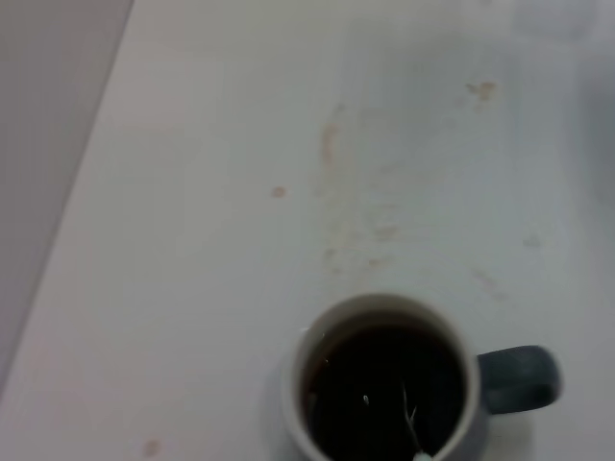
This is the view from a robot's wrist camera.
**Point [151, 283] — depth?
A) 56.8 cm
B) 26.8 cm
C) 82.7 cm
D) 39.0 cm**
D) 39.0 cm

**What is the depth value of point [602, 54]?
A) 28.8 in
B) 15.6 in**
B) 15.6 in

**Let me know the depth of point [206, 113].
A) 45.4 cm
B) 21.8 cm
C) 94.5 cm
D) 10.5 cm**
A) 45.4 cm

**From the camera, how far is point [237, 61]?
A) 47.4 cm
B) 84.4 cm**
A) 47.4 cm

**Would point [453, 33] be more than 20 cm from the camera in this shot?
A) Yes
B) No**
A) Yes

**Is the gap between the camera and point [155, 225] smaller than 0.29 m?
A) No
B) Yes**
A) No

